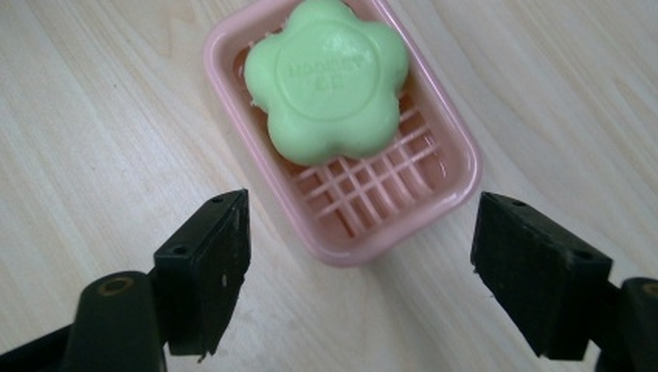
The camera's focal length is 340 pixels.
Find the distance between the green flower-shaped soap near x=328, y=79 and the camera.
Roughly 12.4 cm.

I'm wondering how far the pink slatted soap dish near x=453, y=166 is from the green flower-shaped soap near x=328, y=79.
approx 6.7 cm

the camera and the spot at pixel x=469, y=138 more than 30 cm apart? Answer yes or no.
no

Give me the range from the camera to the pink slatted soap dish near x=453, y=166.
Somewhere near 14.8 cm.

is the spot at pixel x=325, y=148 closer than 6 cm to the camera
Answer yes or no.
no

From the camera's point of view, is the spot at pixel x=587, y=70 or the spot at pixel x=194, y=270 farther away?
That's the spot at pixel x=587, y=70.

